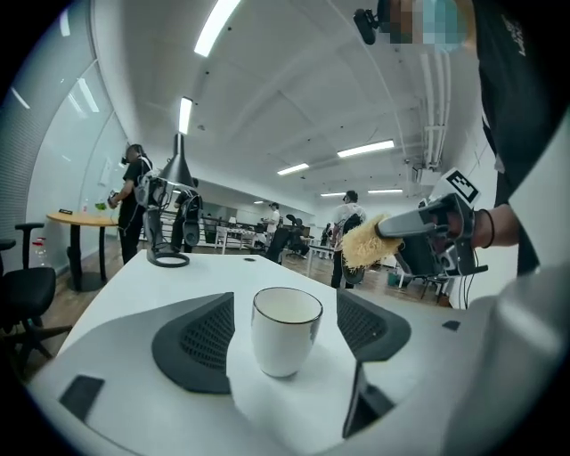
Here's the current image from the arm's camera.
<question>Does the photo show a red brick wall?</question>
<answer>No</answer>
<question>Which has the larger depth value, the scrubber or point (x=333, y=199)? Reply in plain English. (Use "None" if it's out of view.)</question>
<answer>Seen from the camera, of the scrubber and point (x=333, y=199) the further one is point (x=333, y=199).</answer>
